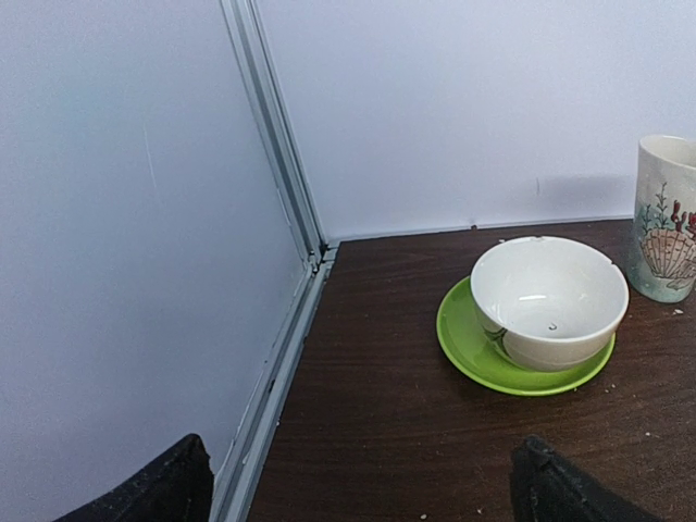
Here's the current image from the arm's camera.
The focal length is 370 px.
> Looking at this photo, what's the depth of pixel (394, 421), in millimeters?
249 mm.
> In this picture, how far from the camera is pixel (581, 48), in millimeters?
317 mm.
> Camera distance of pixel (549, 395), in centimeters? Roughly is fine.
23 cm.
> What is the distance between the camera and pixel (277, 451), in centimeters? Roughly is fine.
24 cm.
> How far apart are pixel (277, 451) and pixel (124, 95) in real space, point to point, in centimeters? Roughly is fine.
28 cm.
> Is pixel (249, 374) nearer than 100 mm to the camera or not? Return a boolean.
False
